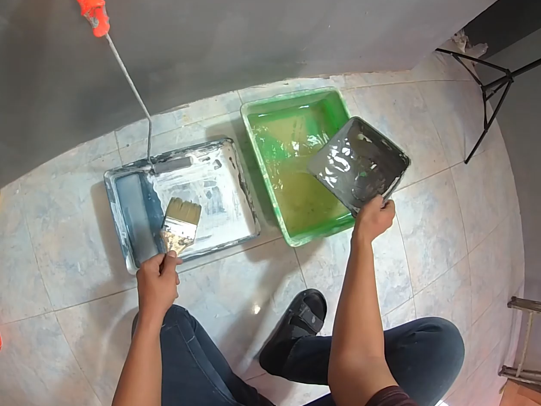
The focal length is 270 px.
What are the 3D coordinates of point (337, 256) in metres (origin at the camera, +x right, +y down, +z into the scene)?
(0.207, 0.159, 0.774)

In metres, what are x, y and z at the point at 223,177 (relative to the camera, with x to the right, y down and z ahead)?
(-0.123, -0.069, 0.690)

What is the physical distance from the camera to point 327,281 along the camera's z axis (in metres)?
0.760

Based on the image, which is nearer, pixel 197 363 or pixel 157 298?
pixel 157 298

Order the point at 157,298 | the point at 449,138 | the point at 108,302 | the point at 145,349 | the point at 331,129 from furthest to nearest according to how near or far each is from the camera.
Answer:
the point at 449,138
the point at 331,129
the point at 108,302
the point at 157,298
the point at 145,349

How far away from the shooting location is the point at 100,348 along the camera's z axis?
1.920 feet

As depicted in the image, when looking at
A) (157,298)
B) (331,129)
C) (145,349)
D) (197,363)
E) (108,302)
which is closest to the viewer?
(145,349)

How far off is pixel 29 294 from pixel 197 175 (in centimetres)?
69.5

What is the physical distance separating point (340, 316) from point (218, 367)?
0.319m

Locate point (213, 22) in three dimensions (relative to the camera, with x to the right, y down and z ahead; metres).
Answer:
(-0.100, -0.359, 0.424)

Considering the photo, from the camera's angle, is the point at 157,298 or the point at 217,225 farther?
the point at 217,225

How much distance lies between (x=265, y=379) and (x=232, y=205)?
55.0 cm

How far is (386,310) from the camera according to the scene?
2.619 feet

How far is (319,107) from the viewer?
31.42 inches

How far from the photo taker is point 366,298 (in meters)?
0.435

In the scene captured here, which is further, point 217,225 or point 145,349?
point 217,225

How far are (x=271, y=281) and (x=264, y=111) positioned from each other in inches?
18.32

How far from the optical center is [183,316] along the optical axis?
0.554 meters

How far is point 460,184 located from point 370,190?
0.661m

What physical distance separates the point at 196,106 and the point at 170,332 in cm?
61.4

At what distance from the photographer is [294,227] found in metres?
0.737

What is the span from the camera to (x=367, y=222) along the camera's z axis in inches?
20.46

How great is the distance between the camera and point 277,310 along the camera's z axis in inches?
28.30
